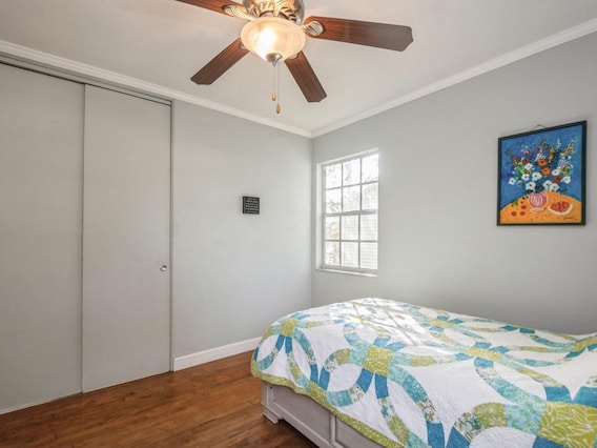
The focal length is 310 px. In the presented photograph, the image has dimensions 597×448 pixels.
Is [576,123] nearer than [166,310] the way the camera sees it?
Yes

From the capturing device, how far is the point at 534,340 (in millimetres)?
1691

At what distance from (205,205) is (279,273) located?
3.83ft

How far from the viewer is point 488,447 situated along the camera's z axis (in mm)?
1073

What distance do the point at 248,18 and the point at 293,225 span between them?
255 centimetres

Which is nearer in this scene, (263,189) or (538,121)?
(538,121)

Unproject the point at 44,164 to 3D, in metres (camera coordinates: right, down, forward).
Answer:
(-1.91, -0.45, 2.44)

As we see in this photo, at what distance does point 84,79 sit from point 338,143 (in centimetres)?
245

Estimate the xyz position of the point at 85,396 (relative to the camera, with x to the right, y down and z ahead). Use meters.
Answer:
(-1.64, 1.34, 2.50)

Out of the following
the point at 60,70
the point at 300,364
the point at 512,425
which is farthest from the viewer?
the point at 60,70

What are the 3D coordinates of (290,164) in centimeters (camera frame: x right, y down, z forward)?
(-9, -72, 382)

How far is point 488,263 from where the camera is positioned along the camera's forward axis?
2339 millimetres

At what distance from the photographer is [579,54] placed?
194 centimetres

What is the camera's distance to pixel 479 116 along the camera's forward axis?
2.41 meters

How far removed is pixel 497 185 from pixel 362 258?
1563 mm

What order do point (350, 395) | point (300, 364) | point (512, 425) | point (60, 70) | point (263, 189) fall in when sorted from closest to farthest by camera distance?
1. point (512, 425)
2. point (350, 395)
3. point (300, 364)
4. point (60, 70)
5. point (263, 189)

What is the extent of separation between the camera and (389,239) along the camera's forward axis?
10.1ft

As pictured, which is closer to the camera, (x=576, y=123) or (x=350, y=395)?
(x=350, y=395)

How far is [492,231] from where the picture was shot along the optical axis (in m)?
2.32

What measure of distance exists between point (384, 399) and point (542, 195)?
68.4 inches

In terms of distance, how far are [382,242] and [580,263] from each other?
5.10ft

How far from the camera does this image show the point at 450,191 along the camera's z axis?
102 inches

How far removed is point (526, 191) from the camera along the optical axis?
214 centimetres
